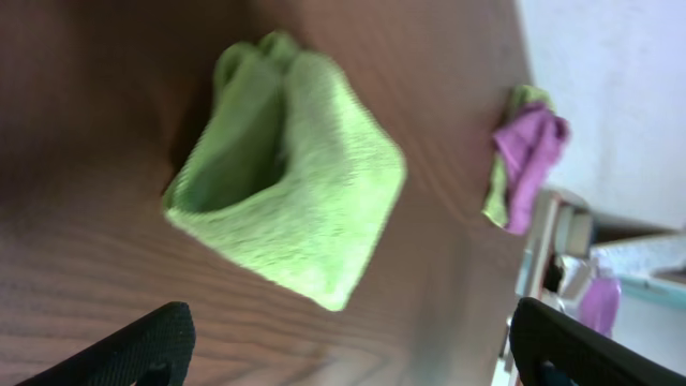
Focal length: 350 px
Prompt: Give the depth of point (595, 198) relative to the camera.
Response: ~115 cm

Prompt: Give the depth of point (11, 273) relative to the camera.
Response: ~12 cm

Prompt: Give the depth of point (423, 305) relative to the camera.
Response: ~42 cm

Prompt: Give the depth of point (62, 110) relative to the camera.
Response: ~13 cm

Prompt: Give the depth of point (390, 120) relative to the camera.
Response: ~30 cm

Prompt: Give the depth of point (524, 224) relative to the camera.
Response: ~62 cm

